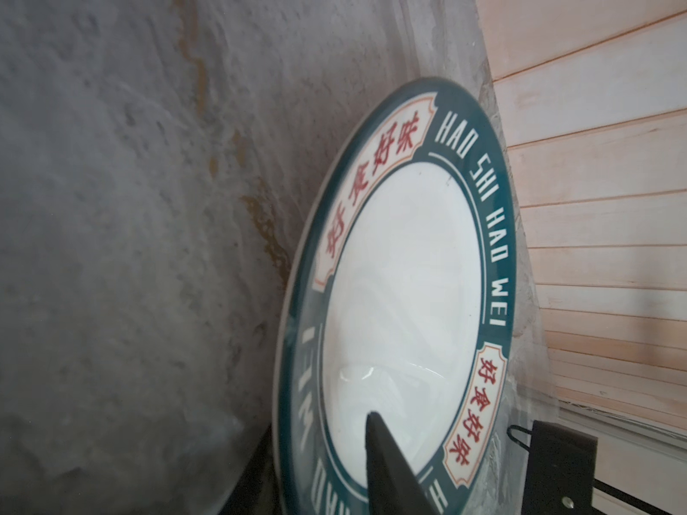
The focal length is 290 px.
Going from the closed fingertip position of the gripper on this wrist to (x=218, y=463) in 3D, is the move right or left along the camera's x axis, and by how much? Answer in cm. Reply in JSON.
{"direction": "left", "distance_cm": 2.9}

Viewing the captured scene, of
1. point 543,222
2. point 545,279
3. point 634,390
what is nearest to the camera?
point 543,222

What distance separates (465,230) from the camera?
0.598ft

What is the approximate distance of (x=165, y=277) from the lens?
67 mm

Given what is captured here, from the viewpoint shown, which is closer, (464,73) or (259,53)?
(259,53)

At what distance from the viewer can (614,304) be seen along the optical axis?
0.399 meters

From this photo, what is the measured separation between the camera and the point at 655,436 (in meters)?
0.614

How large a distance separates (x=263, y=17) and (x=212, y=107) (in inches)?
1.25

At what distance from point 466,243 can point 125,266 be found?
0.579ft

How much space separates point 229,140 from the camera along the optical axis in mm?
78

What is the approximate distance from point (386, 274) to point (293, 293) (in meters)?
0.065

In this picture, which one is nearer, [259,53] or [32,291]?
[32,291]

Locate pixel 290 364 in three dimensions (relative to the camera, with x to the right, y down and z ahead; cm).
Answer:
(-1.2, 2.3, 6.5)

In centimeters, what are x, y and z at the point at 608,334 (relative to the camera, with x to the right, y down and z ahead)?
(39.2, 10.9, 45.3)

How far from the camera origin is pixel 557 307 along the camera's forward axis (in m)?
0.449

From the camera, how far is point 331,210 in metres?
0.075

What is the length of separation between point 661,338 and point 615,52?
0.394m

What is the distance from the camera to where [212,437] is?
0.254ft

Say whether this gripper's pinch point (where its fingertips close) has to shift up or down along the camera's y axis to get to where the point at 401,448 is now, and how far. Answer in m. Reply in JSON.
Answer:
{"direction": "down", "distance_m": 0.037}

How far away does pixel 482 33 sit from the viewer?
229 millimetres

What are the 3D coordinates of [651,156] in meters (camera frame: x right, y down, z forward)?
(0.250, -0.076, 0.254)

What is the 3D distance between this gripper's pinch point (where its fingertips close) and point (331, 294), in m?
0.042

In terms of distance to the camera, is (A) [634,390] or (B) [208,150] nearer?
(B) [208,150]

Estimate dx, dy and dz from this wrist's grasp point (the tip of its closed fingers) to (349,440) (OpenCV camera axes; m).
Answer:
(0.009, 0.013, 0.018)

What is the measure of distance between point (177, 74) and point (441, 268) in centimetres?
14.3

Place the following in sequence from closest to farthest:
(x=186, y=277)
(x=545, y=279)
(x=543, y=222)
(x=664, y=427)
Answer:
1. (x=186, y=277)
2. (x=543, y=222)
3. (x=545, y=279)
4. (x=664, y=427)

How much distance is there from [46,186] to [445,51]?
0.625ft
